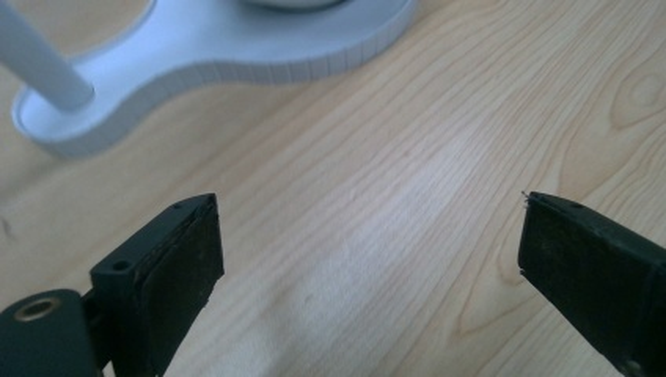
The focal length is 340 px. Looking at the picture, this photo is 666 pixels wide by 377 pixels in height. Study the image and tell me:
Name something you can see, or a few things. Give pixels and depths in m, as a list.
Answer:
- white stand [236, 54]: 0.184 m

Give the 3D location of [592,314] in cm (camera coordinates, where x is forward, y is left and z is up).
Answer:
(7.3, -5.6, -2.7)

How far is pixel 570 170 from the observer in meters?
0.154

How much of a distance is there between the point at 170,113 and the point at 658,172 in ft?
0.777

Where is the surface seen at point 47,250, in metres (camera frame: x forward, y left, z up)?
(0.150, 0.127, -0.027)

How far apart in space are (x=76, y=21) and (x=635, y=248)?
30.4cm

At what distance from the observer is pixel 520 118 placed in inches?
6.63

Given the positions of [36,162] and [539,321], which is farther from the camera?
[36,162]

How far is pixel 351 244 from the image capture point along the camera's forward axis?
14.4cm

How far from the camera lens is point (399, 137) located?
16.7 centimetres

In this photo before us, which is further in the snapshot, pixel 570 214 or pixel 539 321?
pixel 539 321

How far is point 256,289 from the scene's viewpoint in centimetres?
13.7

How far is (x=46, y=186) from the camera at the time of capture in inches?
6.53

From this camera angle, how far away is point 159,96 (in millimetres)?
183

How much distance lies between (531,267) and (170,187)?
150mm

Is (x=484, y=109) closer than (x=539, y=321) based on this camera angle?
No

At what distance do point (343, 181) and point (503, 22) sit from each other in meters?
0.142

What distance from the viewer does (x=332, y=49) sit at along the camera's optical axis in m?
0.180
